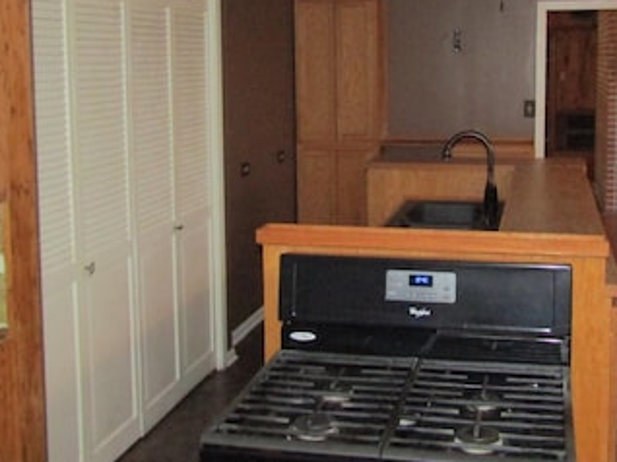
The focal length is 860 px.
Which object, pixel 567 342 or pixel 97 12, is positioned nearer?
pixel 567 342

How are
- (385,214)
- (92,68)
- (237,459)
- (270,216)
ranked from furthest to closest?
(270,216) → (385,214) → (92,68) → (237,459)

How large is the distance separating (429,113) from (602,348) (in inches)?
170

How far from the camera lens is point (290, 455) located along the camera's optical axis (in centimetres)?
182

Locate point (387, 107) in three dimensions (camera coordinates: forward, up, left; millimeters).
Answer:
(6356, 924, -590)

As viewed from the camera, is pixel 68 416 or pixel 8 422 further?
pixel 68 416

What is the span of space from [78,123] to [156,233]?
834 millimetres

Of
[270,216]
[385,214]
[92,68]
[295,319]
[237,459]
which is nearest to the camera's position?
[237,459]

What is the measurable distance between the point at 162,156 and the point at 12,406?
5.26 ft

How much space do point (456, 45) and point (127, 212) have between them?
3.33 meters

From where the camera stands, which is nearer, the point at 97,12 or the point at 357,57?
the point at 97,12

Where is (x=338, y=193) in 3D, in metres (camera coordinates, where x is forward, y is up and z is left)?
(6.07, 0.27, -0.22)

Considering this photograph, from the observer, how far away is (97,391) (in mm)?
3573

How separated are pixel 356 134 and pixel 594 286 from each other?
398 centimetres

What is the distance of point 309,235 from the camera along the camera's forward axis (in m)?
2.37

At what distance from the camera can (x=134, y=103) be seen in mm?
3717

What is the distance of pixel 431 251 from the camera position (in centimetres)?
226

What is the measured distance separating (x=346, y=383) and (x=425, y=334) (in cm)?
27

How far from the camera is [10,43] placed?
2522mm

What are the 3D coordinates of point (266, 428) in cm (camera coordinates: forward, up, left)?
(193, -42, 9)

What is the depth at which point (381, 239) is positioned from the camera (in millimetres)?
2315

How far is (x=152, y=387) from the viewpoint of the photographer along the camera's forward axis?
4064mm

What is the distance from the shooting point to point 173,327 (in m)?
4.24
